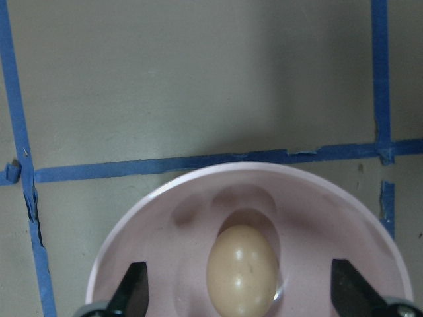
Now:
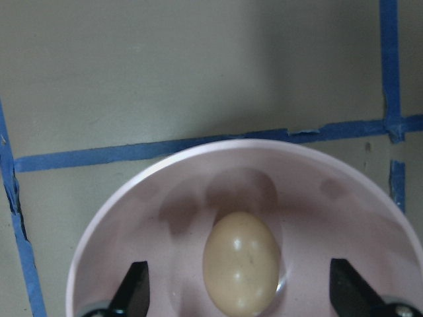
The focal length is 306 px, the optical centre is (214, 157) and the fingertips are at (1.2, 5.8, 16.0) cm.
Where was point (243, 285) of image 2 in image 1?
[243, 292]
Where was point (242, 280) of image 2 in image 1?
[242, 288]
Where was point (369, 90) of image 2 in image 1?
[362, 116]
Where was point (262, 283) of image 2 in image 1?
[261, 291]
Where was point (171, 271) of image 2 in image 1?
[177, 278]
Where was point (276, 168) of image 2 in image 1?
[276, 186]
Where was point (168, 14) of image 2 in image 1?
[181, 43]
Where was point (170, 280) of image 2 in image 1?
[176, 287]
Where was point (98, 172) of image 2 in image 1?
[112, 184]
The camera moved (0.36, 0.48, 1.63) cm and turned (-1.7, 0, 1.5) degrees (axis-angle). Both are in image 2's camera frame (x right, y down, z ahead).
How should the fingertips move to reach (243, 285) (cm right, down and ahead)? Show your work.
In image 1: (243, 292)
Lens distortion: small
With the camera's turn undone = (243, 292) rotated by (1.7, 0, -1.5) degrees = (246, 281)
Parallax in y = 281 - 285 = -4 px, too small to triangulate
Depth by eye: about 15.7 cm
Right of the camera = (x - centre x) * depth / focal length = (243 - 214) * 15.7 / 306 = 1.5 cm
Down from the camera = (y - centre y) * depth / focal length = (285 - 157) * 15.7 / 306 = 6.6 cm
From the fingertips = (right, down, depth) - fingertips = (1.5, 6.6, 15.7) - (1.2, 5.8, 16.0) = (0.3, 0.8, -0.3) cm
Would the fingertips close on that exact spot? yes
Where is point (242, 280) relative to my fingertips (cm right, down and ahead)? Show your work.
In image 1: (242, 288)
Lens distortion: small
With the camera's turn undone = (242, 288) rotated by (1.7, 0, -1.5) degrees = (245, 277)
Parallax in x = 245 - 242 = 3 px, too small to triangulate
Depth by eye: about 15.7 cm
Right of the camera = (x - centre x) * depth / focal length = (242 - 214) * 15.7 / 306 = 1.4 cm
Down from the camera = (y - centre y) * depth / focal length = (280 - 157) * 15.7 / 306 = 6.3 cm
From the fingertips = (right, down, depth) - fingertips = (1.4, 6.3, 15.7) - (1.2, 5.8, 16.0) = (0.2, 0.5, -0.3) cm
Would the fingertips close on that exact spot? yes
